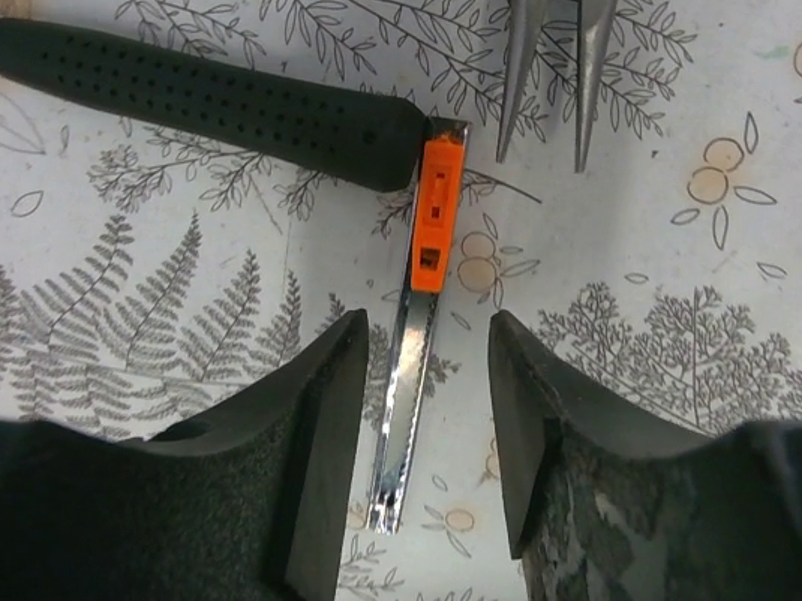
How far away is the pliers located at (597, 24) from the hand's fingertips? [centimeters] about 7.9 cm
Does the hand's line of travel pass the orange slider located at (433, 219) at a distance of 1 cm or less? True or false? false
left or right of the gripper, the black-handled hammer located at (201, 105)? left
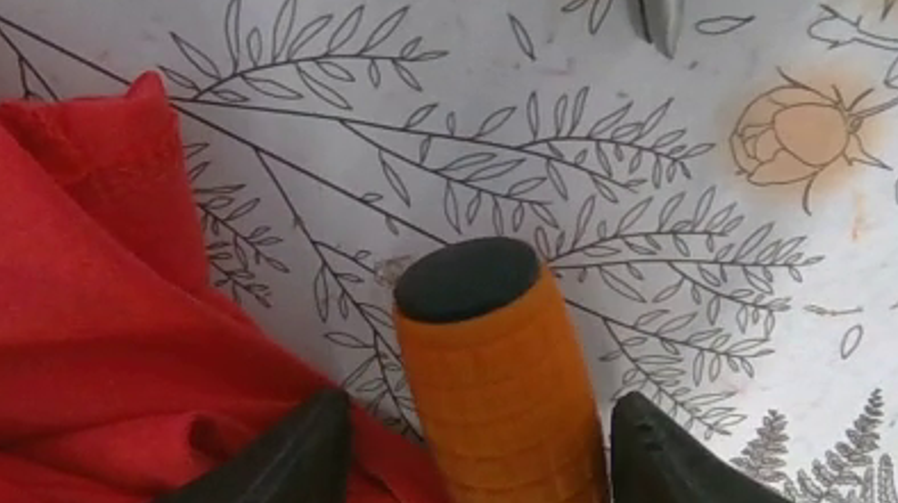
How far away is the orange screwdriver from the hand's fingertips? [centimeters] about 2.6 cm
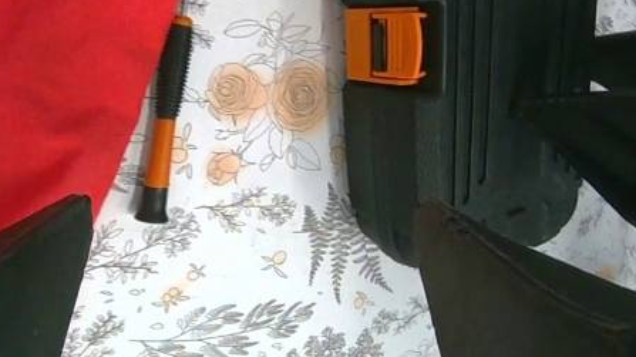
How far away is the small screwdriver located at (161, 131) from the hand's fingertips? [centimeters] about 11.1 cm
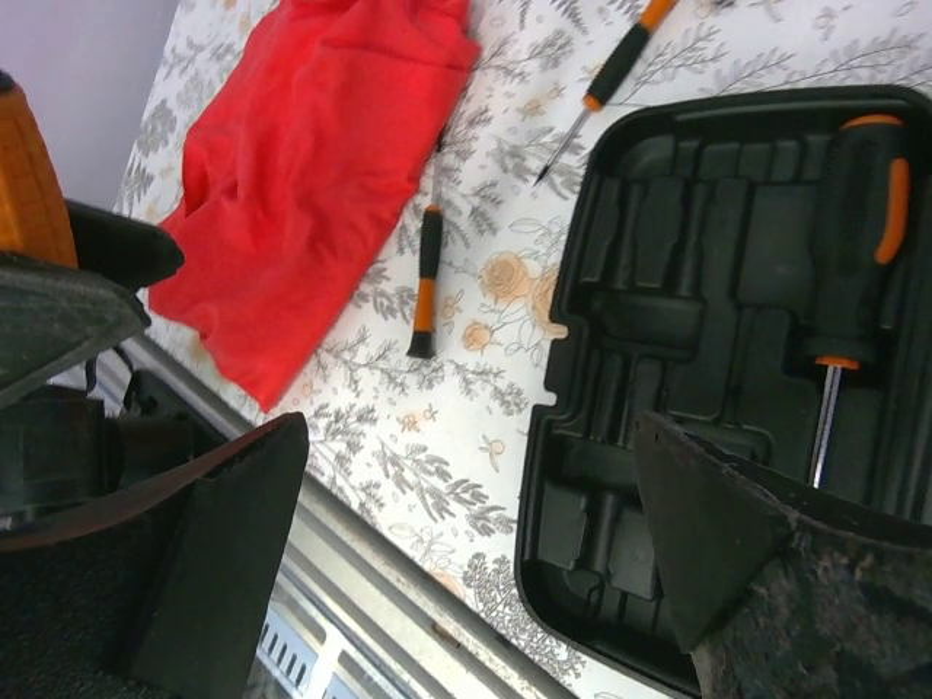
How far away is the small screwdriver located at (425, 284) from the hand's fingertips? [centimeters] about 21.0 cm
